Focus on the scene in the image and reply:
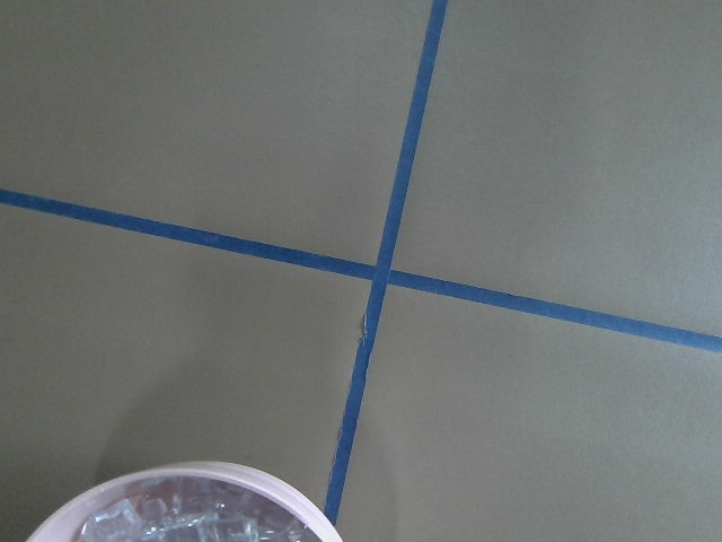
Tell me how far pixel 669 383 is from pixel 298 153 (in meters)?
0.296

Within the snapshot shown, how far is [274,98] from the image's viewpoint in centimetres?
36.8

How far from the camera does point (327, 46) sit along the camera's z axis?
1.209ft

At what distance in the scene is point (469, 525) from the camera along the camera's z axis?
0.348 metres

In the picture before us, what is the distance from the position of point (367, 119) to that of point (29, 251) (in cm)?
25.6

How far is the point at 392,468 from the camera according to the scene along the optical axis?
352 mm

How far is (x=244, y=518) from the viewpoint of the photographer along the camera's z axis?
294mm

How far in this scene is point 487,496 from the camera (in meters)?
0.349

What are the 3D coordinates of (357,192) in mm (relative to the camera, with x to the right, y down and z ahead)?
(-4, -53, 363)

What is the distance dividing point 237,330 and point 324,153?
0.137 meters

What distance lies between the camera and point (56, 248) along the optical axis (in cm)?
36.9

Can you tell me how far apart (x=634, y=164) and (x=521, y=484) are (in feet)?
0.755

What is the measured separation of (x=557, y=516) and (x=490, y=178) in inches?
9.09

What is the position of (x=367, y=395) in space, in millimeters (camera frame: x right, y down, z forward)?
(3, 86, 355)

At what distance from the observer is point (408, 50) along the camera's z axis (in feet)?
1.201

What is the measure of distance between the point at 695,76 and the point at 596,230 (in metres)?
0.128

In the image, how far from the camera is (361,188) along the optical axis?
1.189ft

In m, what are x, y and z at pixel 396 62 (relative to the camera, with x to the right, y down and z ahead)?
(0.024, -0.145, 0.366)
